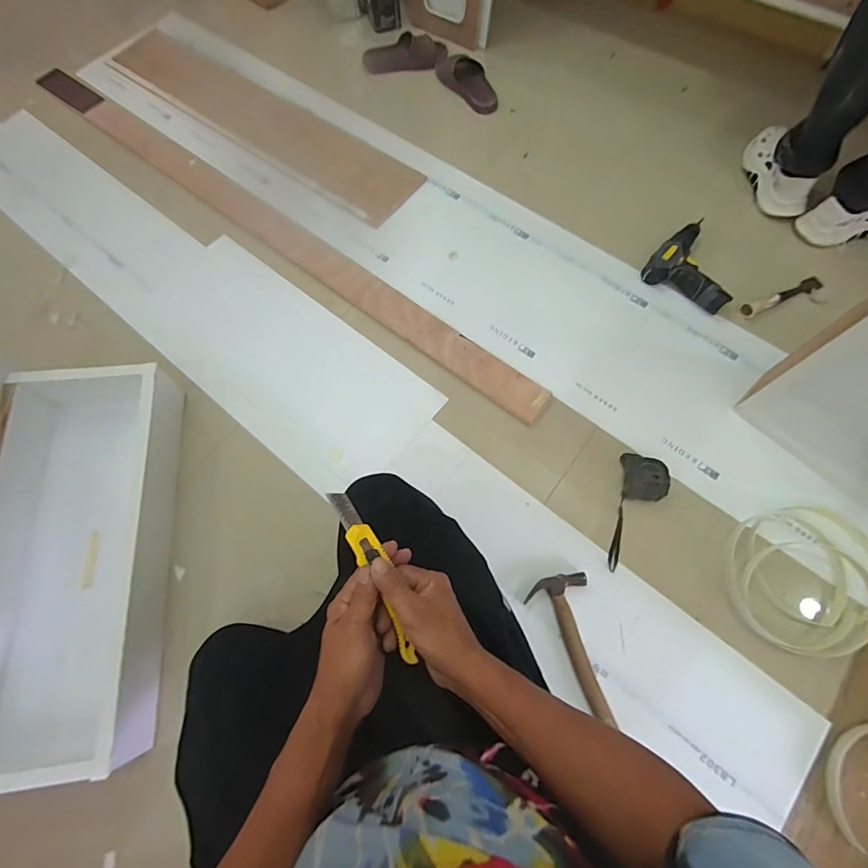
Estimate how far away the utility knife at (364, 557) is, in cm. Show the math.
Opposite edges: (337, 492), (418, 663)
True size across the view ≈ 18.9 cm
Apparent size = √((418 - 337)² + (663 - 492)²) = 189 px
Focal length ≈ 440 px
Distance = focal length · true size / apparent size = 440 · 18.9 / 189 = 44.0 cm
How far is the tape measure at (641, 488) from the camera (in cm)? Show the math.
Opposite edges: (628, 452), (614, 571)
True size across the view ≈ 21.9 cm
Apparent size = √((628 - 614)² + (571 - 452)²) = 120 px
Distance = focal length · true size / apparent size = 440 · 21.9 / 120 = 80.3 cm
